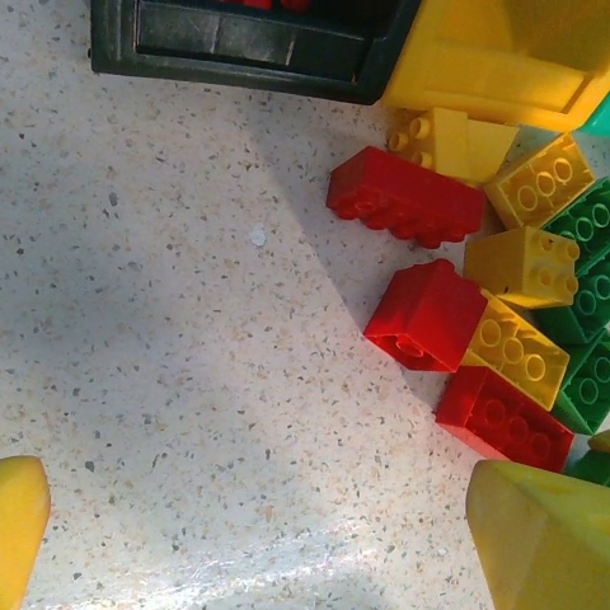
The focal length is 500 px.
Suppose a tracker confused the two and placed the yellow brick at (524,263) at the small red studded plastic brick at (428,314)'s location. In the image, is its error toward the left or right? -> left
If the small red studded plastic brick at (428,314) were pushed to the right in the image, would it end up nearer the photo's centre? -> no
